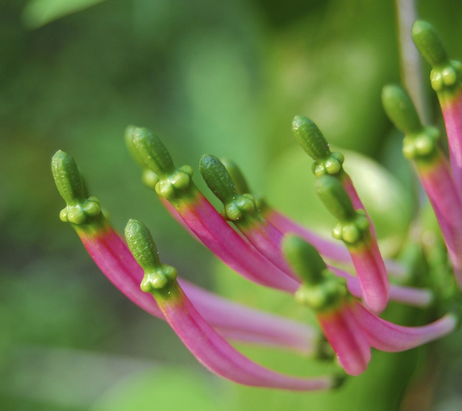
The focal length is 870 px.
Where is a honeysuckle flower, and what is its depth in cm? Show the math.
Pixel: (200, 327)
Endpoints: (125, 236), (307, 390)
Size in the image = √((307 - 125)² + (390 - 236)²) = 238 px
Actual size ≈ 3.0 cm
Depth = focal length × actual size / size in the image = 870 × 3.0 / 238 = 11.0 cm
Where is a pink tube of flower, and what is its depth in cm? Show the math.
Pixel: (133, 274)
Endpoints: (54, 175), (310, 353)
Size in the image = √((310 - 54)² + (353 - 175)²) = 312 px
Actual size ≈ 4.1 cm
Depth = focal length × actual size / size in the image = 870 × 4.1 / 312 = 11.4 cm
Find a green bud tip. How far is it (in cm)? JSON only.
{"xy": [148, 257], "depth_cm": 10.4}
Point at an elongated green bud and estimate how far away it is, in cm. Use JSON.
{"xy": [313, 276], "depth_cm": 9.1}
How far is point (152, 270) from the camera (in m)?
0.104
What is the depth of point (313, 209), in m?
0.160
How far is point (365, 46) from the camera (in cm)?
16.9
